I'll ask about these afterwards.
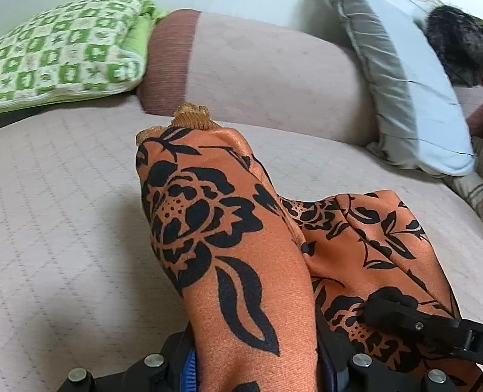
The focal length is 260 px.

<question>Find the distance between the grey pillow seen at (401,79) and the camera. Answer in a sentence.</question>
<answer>The camera is separated from the grey pillow seen at (401,79) by 0.439 m.</answer>
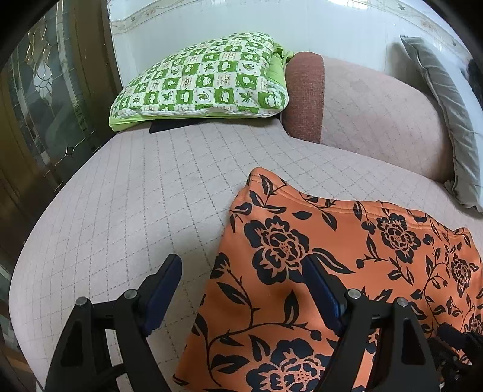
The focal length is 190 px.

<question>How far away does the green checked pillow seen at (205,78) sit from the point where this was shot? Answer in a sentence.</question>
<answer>Along the camera's viewing axis, the green checked pillow seen at (205,78) is 0.331 m out.</answer>
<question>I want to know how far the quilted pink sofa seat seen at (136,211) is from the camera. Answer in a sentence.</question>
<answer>The quilted pink sofa seat seen at (136,211) lies at roughly 0.253 m from the camera.</answer>
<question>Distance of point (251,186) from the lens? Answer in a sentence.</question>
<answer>Point (251,186) sits 0.205 m from the camera.</answer>
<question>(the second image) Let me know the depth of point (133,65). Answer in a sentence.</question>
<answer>The distance between the camera and point (133,65) comes out to 0.645 m.</answer>
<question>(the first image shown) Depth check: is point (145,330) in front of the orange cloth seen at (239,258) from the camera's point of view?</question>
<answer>Nope.</answer>
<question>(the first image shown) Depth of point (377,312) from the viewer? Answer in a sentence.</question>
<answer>From the lens, point (377,312) is about 0.128 m away.</answer>
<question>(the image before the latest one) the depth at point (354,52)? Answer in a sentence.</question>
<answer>The range from the camera to point (354,52) is 0.562 m.</answer>
